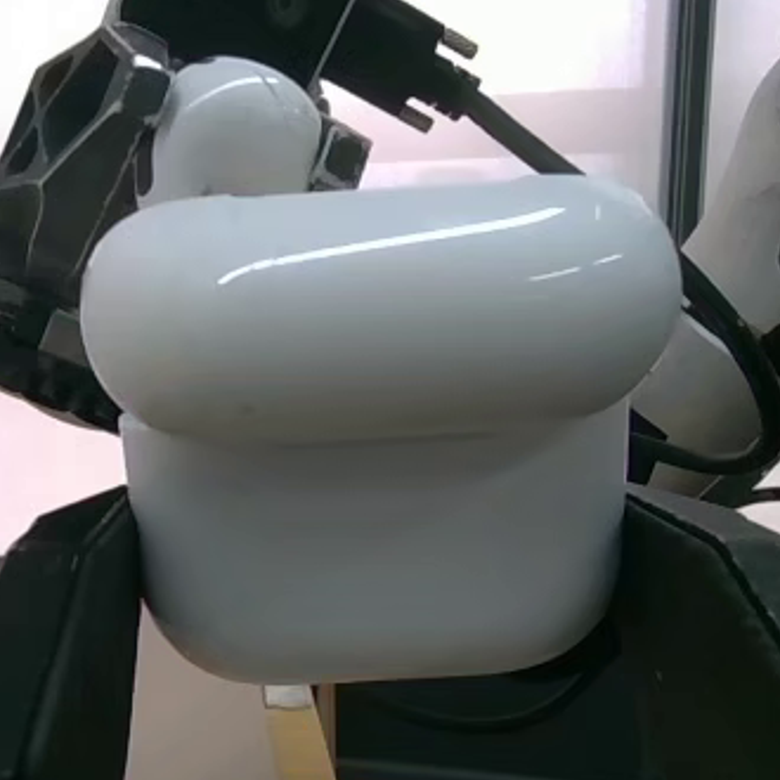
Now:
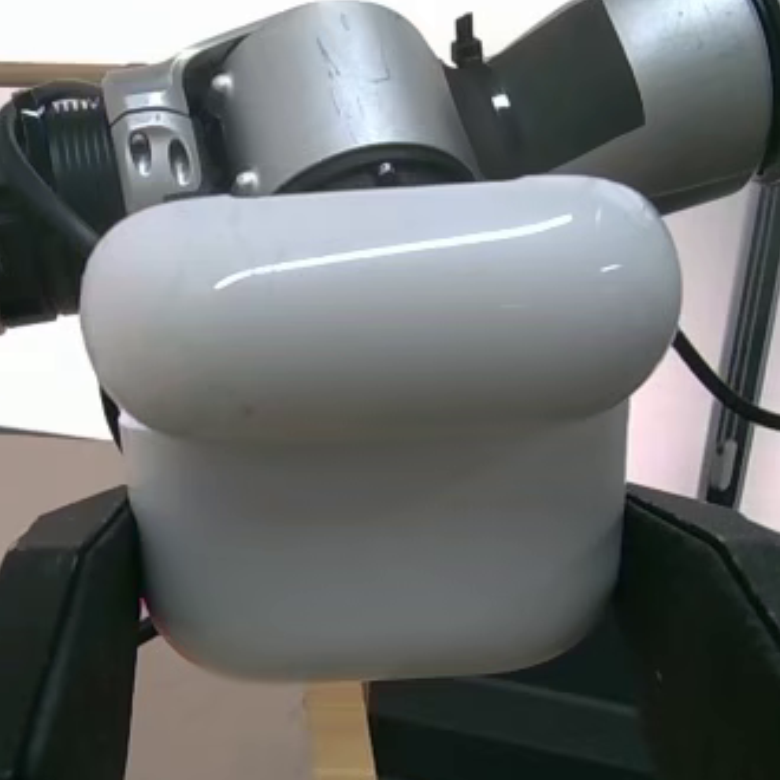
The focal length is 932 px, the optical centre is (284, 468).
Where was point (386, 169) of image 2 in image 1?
hidden
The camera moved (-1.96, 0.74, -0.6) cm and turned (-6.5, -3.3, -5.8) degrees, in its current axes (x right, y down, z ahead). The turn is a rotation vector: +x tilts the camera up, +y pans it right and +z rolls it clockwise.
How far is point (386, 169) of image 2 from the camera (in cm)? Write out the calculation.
Match in image 1: hidden, so can't triangulate
Depth by eye ≈ 21.8 cm
